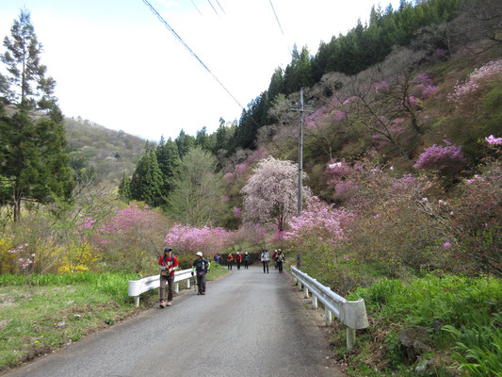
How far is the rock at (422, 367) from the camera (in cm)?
317.5
